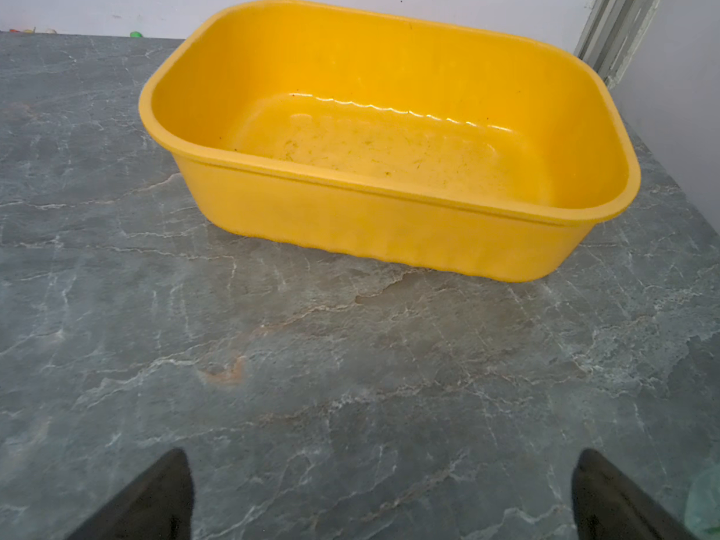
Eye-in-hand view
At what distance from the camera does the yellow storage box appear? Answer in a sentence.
The photo places the yellow storage box at a depth of 29.0 cm.
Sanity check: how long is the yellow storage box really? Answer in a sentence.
In real life, the yellow storage box is about 23.4 cm long.
